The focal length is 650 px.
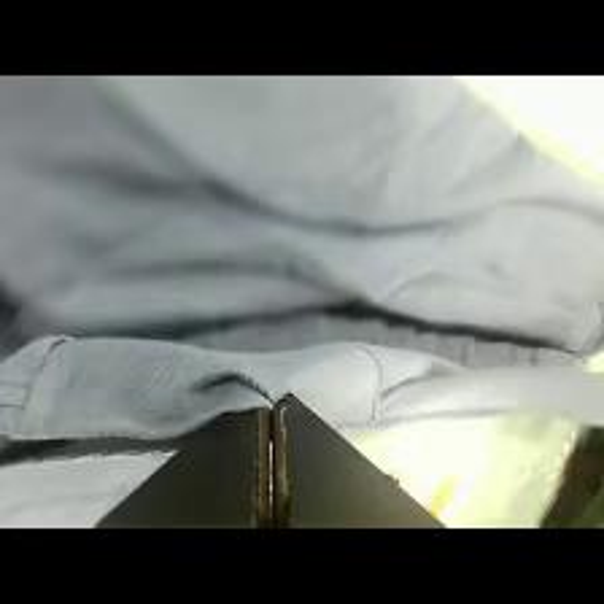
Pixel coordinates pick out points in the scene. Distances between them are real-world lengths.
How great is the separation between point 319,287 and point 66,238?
0.14 m

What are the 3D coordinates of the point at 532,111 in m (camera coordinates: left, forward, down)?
(-0.159, 0.409, -0.127)

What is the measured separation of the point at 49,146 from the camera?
215mm

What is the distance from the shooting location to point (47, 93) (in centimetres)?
20.6

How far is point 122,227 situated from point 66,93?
5.4cm

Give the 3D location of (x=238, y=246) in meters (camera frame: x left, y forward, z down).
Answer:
(0.019, 0.287, -0.029)

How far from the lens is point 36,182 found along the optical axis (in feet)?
0.71

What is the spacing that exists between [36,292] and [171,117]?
0.263 ft

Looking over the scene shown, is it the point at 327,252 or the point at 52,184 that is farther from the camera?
the point at 327,252

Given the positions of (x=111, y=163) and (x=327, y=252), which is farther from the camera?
(x=327, y=252)

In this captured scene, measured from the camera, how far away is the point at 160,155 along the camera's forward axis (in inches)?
9.53

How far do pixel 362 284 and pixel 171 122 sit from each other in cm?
14.7

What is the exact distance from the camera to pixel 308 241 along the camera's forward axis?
312mm

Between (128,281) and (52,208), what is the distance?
44 millimetres

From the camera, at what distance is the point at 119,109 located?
8.82 inches

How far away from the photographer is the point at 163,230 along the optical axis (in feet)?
0.85

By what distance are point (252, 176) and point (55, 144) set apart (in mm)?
87

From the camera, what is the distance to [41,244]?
0.743 ft

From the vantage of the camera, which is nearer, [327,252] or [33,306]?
[33,306]

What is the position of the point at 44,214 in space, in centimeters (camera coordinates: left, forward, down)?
(8.2, 22.3, -3.4)

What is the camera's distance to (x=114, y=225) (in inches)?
9.61
